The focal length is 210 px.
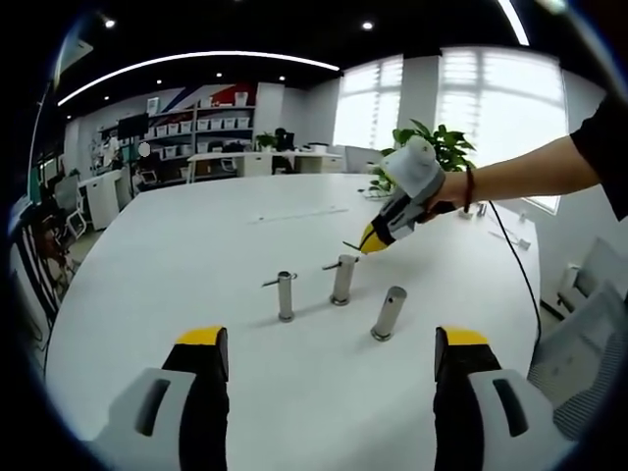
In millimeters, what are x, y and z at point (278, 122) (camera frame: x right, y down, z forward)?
(-1260, -3042, 4703)

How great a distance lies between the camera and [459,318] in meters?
0.238

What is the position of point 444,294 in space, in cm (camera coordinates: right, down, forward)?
(18.7, 8.9, 28.6)

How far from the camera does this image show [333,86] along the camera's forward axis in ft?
12.764

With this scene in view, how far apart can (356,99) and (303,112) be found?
213.6cm

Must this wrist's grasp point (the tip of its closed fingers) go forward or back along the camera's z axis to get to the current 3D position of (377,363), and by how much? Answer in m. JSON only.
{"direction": "forward", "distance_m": 0.065}

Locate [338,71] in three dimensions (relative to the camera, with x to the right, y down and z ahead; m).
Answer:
(0.258, -3.809, 3.582)

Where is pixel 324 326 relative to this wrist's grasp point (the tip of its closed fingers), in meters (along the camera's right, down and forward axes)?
(-0.006, 0.041, 0.108)

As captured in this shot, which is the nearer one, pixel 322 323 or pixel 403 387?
pixel 403 387

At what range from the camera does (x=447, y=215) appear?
724mm

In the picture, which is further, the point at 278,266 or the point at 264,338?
the point at 278,266

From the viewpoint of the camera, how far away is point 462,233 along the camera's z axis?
0.565 metres

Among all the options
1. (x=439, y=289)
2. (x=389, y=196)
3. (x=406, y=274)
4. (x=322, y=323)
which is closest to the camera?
(x=322, y=323)

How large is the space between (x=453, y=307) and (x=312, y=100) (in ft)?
19.090

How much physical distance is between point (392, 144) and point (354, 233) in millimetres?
3093

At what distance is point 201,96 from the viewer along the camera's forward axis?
352.6cm

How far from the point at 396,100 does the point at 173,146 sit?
15.577ft

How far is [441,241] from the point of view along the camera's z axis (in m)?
0.476

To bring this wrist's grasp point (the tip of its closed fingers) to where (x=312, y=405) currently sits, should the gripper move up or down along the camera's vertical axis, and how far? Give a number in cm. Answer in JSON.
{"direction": "down", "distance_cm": 8.4}

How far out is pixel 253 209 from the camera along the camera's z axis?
0.547 meters

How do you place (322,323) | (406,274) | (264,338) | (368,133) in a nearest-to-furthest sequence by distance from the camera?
(264,338) < (322,323) < (406,274) < (368,133)

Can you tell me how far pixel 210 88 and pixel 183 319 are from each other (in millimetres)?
5767

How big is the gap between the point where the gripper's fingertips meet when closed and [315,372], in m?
0.087

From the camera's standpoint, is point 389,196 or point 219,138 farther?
point 219,138

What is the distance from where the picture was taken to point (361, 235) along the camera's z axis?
0.459m

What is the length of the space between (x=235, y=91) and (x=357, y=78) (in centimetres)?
299.5

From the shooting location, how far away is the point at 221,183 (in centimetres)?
83.2
